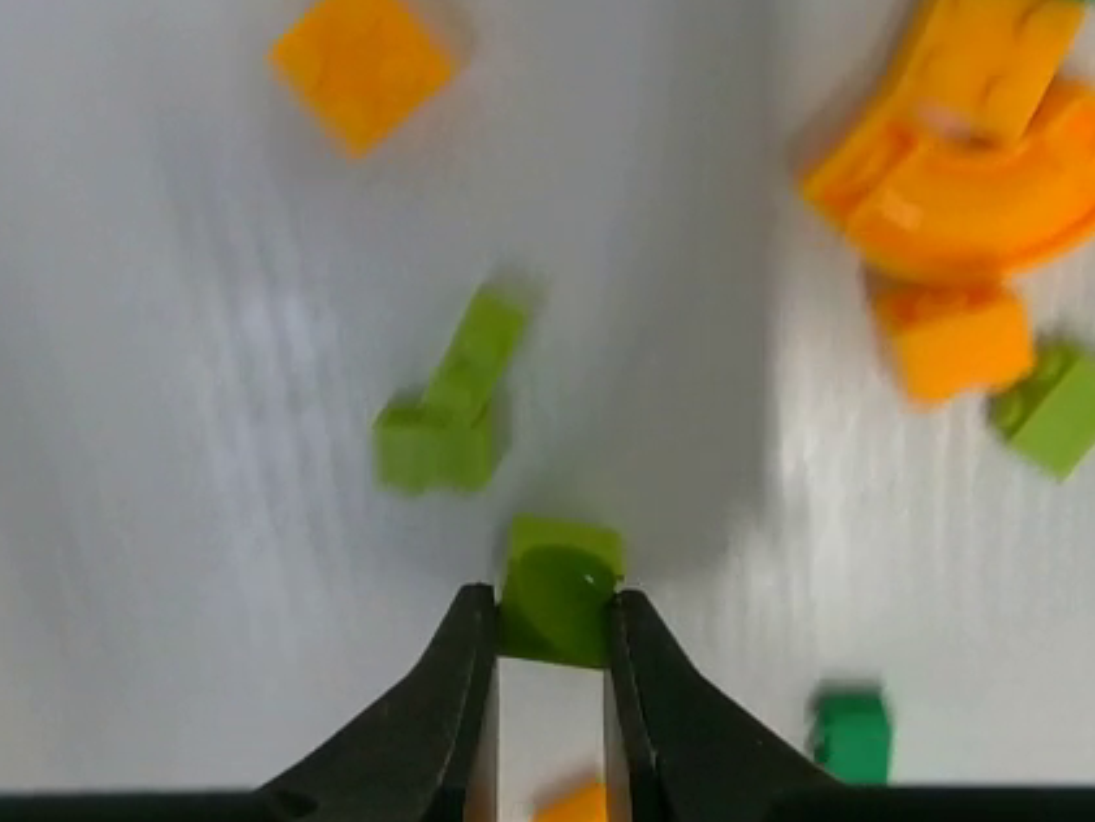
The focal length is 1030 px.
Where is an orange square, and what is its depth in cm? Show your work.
Location: (360, 58)
Edge pixels: (316, 7), (408, 113)
Span in the image = sqrt((408 - 316)^2 + (113 - 7)^2) = 140 px
True span ≈ 1.6 cm
Depth = focal length * true span / span in the image = 1030 * 1.6 / 140 = 11.8 cm
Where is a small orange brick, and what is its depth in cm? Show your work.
Location: (955, 344)
Edge pixels: (885, 344), (1023, 310)
Span in the image = sqrt((1023 - 885)^2 + (344 - 310)^2) = 142 px
True span ≈ 1.7 cm
Depth = focal length * true span / span in the image = 1030 * 1.7 / 142 = 12.3 cm
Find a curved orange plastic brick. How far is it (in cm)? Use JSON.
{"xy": [937, 209], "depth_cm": 12.5}
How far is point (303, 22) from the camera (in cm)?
11.8
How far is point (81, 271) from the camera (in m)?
0.140
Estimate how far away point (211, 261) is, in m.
0.139
